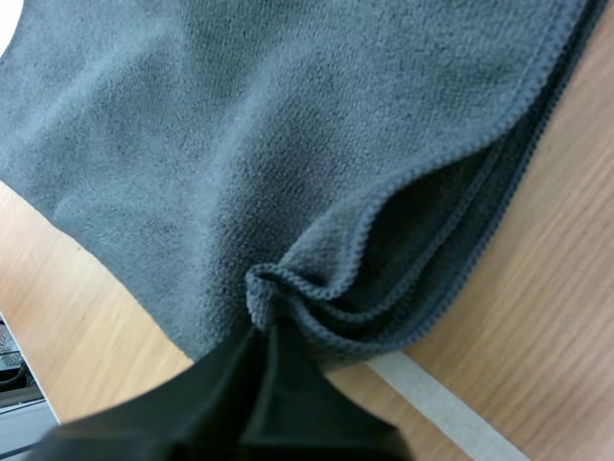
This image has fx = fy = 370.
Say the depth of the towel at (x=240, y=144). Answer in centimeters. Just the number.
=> 14.6
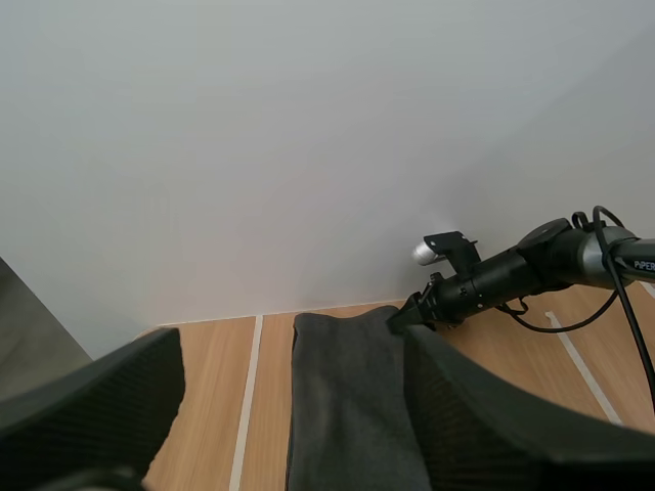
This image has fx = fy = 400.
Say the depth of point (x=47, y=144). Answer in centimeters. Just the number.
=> 46.4
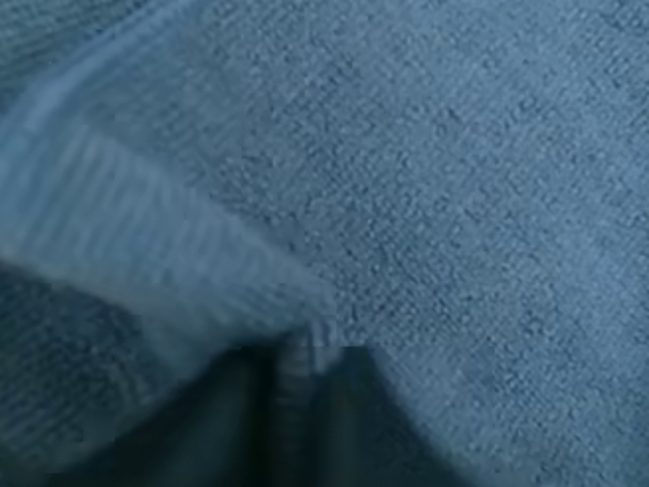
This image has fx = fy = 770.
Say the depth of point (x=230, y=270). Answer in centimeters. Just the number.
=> 13.1
